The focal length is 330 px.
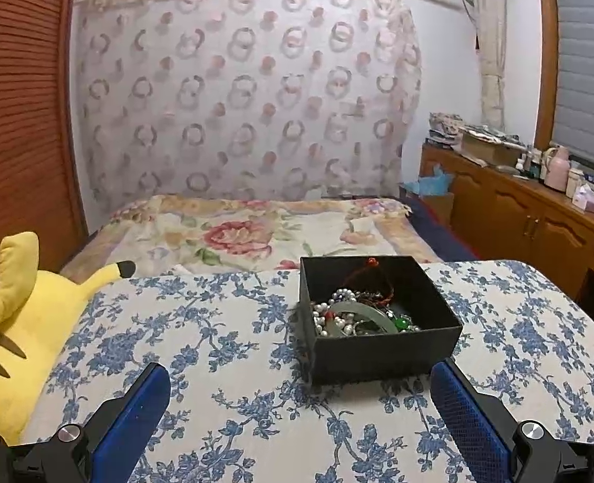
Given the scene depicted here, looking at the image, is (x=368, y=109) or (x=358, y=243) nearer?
(x=358, y=243)

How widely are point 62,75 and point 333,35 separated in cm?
162.7

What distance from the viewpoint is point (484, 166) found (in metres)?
1.607

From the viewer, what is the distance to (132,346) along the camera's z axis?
28.5 centimetres

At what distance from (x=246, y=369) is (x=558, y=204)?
1.517m

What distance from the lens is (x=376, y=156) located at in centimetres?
219.3

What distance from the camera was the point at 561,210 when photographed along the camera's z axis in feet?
3.601

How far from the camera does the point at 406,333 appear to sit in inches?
9.29

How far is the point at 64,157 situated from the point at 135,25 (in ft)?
4.014

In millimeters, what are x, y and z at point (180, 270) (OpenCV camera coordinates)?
(-327, 78, 869)

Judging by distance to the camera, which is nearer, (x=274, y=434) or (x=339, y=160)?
(x=274, y=434)

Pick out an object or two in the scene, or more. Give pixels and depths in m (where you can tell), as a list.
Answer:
- black open box (386, 351): 0.242 m
- pale green bangle (359, 311)
- floral cover (249, 230): 1.240 m
- blue-flowered tablecloth (280, 467): 0.185 m
- yellow plush toy (11, 330)

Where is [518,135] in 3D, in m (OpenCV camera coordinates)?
(1.464, -0.750, 1.720)

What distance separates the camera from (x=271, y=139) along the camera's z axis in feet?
6.743

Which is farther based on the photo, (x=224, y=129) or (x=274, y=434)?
(x=224, y=129)

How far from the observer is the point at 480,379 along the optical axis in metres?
0.253

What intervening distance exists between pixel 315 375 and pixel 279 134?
1983 millimetres

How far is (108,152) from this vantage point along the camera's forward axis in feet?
6.096
